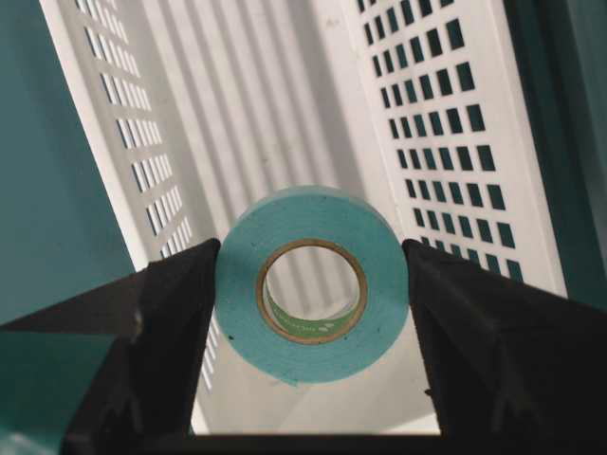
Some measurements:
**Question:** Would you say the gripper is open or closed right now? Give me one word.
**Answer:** Closed

**Question:** Judging from the image, how far is the tape @ (311, 283) from the point at (120, 390), in centimetres? Round it. Tell me briefly.
**Answer:** Roughly 25 centimetres.

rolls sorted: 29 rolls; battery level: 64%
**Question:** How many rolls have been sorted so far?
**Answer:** So far, 29 rolls have been sorted.

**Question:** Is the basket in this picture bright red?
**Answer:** No, it's white.

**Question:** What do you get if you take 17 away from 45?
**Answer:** It's 28.

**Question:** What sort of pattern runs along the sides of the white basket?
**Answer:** Its sides have rows of small rectangular holes forming a grid.

